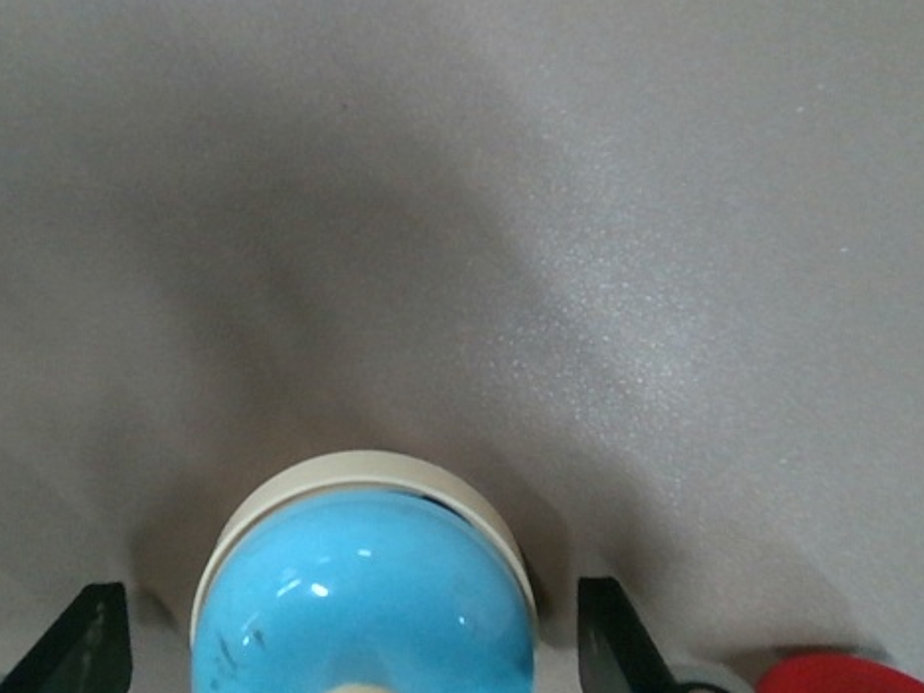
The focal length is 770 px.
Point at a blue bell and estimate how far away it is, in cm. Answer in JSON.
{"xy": [362, 628], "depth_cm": 11.2}
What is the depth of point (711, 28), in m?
0.13
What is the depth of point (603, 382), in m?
0.14
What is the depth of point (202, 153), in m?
0.14
